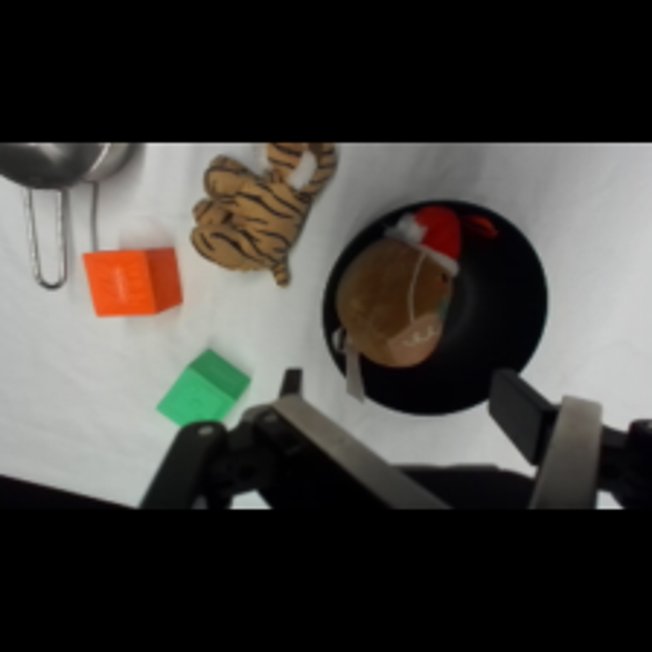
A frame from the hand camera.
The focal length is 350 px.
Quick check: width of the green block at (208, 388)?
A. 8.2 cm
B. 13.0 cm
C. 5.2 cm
C. 5.2 cm
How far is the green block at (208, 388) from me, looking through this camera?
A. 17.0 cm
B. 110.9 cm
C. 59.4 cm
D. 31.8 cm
D. 31.8 cm
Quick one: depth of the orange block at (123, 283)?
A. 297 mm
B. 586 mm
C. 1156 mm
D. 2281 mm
A. 297 mm
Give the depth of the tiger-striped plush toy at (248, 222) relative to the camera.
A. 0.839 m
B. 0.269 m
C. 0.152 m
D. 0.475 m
B. 0.269 m
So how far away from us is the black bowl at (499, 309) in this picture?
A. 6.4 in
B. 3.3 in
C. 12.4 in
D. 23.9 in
C. 12.4 in
